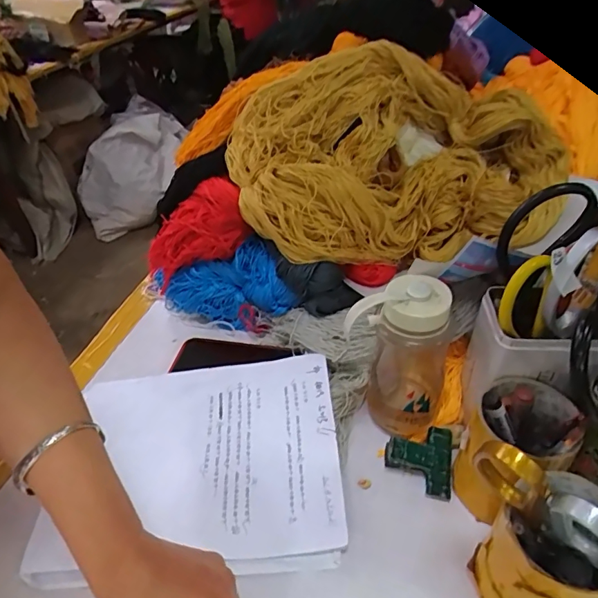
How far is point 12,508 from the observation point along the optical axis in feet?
1.522

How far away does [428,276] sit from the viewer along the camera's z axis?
1.426 ft

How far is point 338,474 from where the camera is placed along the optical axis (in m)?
0.469

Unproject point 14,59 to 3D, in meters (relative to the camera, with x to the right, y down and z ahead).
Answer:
(-0.946, -0.797, 1.536)

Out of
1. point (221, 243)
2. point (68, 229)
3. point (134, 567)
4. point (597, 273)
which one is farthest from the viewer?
point (68, 229)

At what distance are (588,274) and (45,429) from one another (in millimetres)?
417

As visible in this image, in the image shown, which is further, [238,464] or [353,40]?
[353,40]

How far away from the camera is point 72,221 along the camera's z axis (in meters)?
2.136

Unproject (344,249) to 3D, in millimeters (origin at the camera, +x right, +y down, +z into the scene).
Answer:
(54, -59, 545)

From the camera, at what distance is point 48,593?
402mm

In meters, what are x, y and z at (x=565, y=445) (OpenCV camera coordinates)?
(0.203, 0.112, 0.352)

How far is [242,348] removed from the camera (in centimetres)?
59.5

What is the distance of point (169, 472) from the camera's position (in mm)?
487

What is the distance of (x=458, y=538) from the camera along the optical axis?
421 millimetres

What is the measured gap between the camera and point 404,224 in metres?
0.578

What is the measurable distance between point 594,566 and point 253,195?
0.462m

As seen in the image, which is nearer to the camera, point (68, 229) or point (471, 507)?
point (471, 507)

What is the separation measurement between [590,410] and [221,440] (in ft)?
1.164

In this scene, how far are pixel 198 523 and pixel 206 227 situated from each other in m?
0.343

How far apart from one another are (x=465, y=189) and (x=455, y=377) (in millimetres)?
230

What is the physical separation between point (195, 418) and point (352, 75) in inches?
18.17

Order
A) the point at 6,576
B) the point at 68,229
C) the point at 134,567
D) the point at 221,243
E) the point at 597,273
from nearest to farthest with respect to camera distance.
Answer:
the point at 134,567 → the point at 597,273 → the point at 6,576 → the point at 221,243 → the point at 68,229
